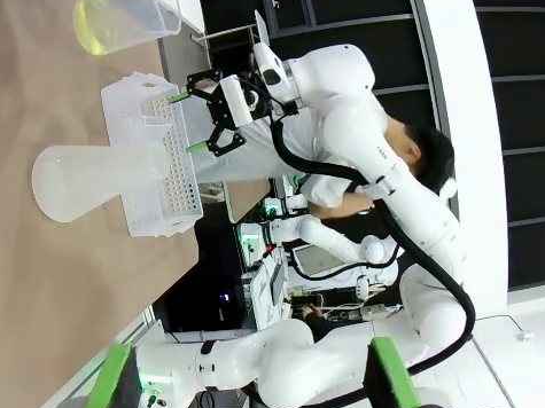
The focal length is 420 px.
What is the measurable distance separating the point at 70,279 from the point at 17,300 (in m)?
0.11

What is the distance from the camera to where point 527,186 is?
431.7 centimetres

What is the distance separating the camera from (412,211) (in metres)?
0.61

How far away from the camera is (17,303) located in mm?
396

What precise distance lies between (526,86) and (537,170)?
39.26 inches

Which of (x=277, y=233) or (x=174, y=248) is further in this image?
(x=277, y=233)

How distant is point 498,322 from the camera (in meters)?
4.19

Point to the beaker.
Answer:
(123,8)

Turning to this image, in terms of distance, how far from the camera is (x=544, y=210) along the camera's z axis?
170.85 inches

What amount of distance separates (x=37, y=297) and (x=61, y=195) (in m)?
0.15

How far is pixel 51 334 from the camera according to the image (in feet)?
1.45

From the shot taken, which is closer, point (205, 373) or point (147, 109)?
point (147, 109)

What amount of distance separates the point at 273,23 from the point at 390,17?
135.8 cm

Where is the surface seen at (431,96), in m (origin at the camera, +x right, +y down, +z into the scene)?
(1.828, -1.250, 4.436)

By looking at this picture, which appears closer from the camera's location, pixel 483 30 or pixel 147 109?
pixel 147 109

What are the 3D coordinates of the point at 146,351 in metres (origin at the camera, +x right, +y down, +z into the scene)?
(-0.279, 0.324, 0.848)

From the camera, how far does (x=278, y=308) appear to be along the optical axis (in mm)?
2380

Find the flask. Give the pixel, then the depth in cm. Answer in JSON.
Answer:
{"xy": [94, 178], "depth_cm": 47.1}

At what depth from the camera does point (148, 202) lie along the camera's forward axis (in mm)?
674
